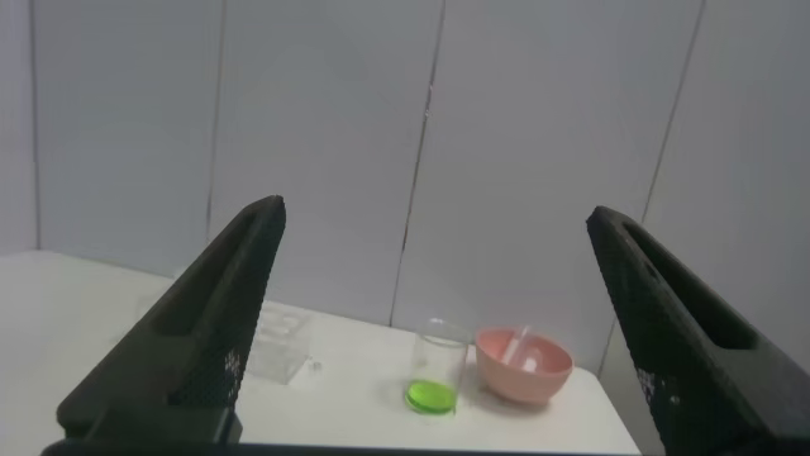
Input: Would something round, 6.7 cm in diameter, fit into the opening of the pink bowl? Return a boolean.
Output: true
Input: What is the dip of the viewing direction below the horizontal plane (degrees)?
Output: 11°
